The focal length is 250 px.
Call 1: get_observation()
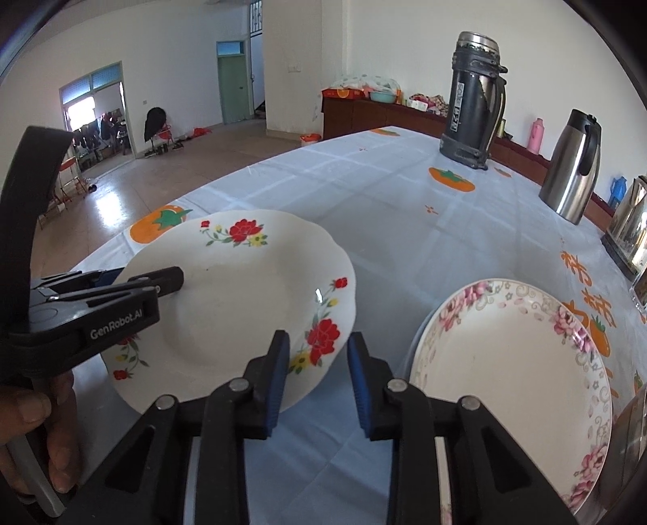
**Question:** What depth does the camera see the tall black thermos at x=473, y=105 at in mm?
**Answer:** 347 millimetres

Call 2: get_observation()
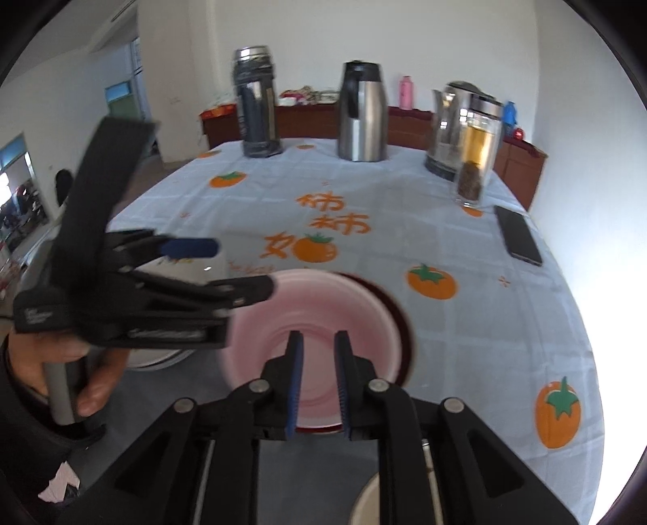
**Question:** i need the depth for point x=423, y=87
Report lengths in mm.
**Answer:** 1683 millimetres

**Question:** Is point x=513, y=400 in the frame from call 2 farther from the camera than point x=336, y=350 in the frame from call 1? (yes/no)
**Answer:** Yes

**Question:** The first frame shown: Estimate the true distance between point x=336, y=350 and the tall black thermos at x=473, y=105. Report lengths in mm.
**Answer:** 559 millimetres

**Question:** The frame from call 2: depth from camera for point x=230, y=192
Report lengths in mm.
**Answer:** 459 millimetres

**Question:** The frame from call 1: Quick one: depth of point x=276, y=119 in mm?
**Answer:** 3305 millimetres

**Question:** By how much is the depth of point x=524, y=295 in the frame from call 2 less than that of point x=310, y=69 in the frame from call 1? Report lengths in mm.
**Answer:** 2153 millimetres

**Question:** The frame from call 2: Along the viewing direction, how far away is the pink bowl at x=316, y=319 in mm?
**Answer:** 198 millimetres

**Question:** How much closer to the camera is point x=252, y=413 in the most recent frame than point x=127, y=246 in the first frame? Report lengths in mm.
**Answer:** 160 millimetres

